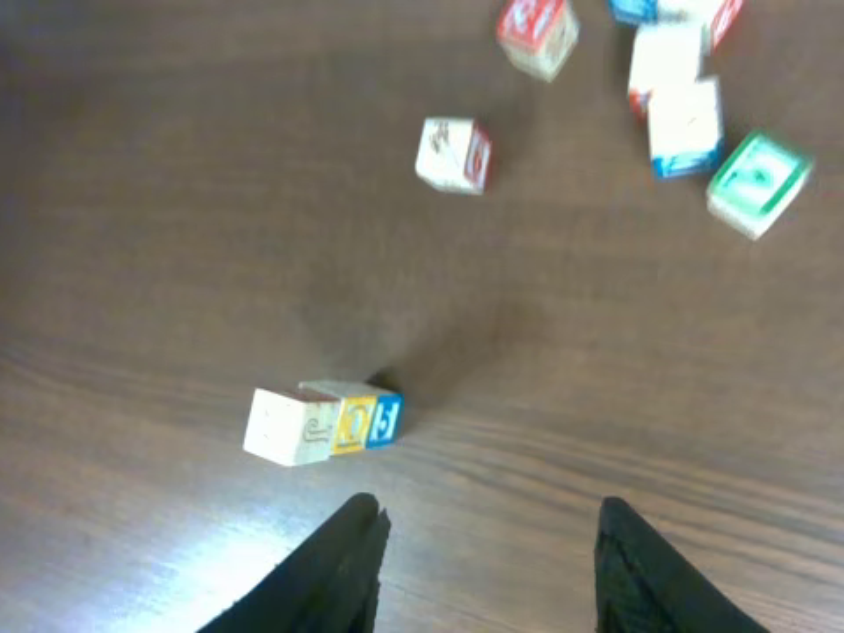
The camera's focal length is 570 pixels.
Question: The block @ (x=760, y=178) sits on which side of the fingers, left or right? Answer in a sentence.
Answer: Relative to my fingers, the block @ (x=760, y=178) is on my right.

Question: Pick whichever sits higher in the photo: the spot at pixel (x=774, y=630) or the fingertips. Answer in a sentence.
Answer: In the photo, the fingertips appear higher than the spot at pixel (x=774, y=630).

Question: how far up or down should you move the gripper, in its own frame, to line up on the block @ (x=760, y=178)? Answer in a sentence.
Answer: In the gripper frame, the vertical correction needed to align with the block @ (x=760, y=178) is 2.1 cm up.

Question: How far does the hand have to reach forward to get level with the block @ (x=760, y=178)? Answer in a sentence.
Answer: Depth-wise, along the approach, the block @ (x=760, y=178) lies in front of the fingers by 18.4 cm.

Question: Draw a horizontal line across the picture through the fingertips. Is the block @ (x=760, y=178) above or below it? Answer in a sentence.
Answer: In the picture, the block @ (x=760, y=178) is above the fingertips.

